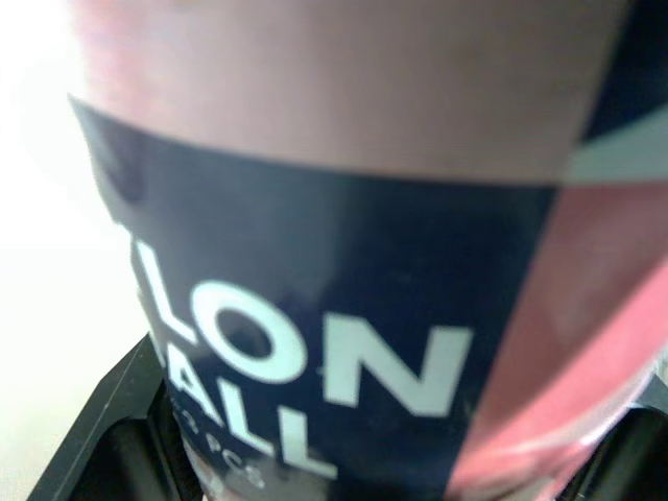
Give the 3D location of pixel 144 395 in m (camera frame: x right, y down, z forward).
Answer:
(-0.029, 0.022, 0.062)

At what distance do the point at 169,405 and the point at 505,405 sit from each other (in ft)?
0.16

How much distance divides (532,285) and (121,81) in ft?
0.15

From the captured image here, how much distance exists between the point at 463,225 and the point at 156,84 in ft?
0.10

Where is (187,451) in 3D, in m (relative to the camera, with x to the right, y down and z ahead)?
(-0.024, 0.032, 0.065)

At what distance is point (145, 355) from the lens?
0.07 meters

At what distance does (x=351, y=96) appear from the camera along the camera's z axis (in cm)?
3.4

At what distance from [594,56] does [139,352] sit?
0.07m

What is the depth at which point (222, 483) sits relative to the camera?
0.205 ft

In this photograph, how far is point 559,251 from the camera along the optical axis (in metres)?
0.04

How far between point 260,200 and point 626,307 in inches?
1.57

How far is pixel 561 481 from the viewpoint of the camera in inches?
2.44

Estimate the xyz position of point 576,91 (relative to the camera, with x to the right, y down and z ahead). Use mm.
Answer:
(20, -13, 33)

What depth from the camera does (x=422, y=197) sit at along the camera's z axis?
3.7 cm

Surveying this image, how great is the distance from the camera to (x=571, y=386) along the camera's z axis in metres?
0.05

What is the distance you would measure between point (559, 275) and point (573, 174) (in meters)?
0.01

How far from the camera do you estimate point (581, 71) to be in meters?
0.03

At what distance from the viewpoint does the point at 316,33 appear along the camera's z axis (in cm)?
3.2
